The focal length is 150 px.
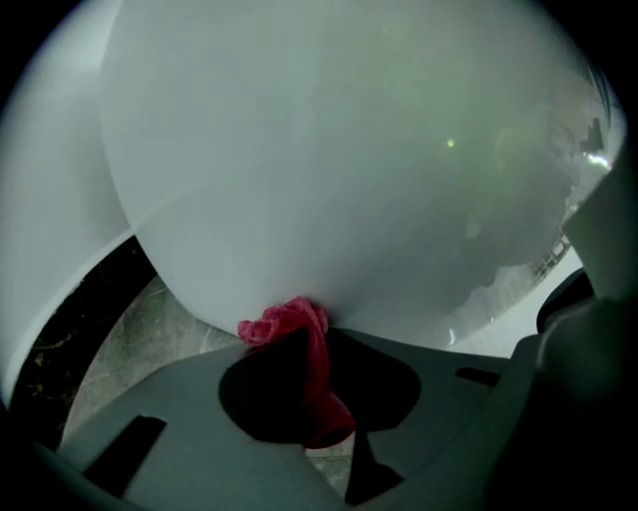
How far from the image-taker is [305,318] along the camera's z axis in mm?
102

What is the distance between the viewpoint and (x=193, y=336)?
0.160 metres

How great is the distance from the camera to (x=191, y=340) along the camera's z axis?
15.6 cm
